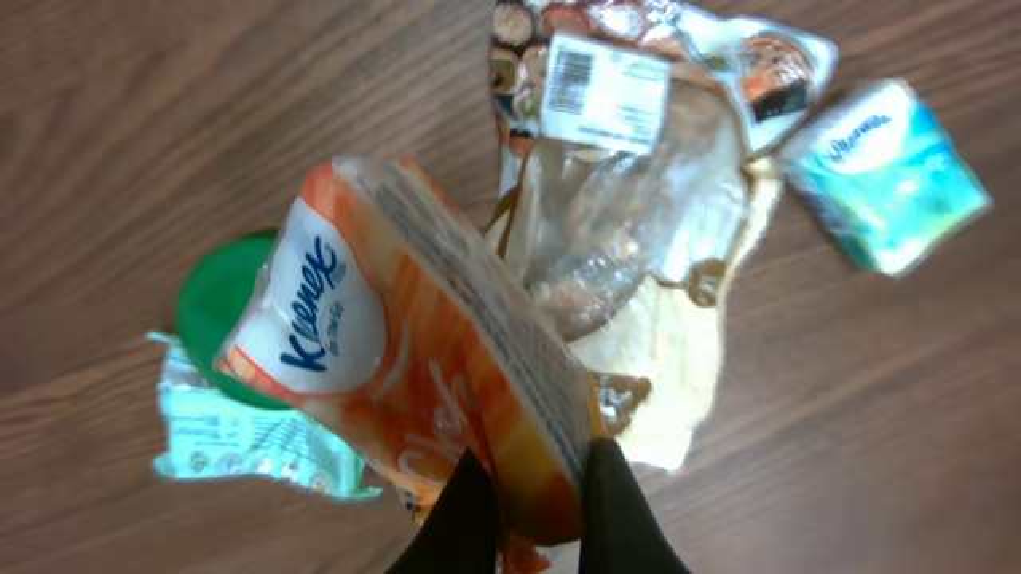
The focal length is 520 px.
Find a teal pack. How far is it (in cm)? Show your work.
Position in the image: (887, 184)
Endpoints: (834, 109), (934, 246)
Size in pixels = √((934 − 834)² + (246 − 109)²) = 170 px
Real size ≈ 7.9 cm
Depth = focal length × real size / size in pixels = 520 × 7.9 / 170 = 24.2 cm
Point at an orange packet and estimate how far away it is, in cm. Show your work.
Position in the image: (391, 335)
Endpoints: (278, 239), (586, 450)
Size in pixels = √((586 − 278)² + (450 − 239)²) = 373 px
Real size ≈ 6.3 cm
Depth = focal length × real size / size in pixels = 520 × 6.3 / 373 = 8.8 cm
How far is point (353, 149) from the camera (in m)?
0.249
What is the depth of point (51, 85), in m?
0.243
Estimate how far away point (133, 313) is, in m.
0.271
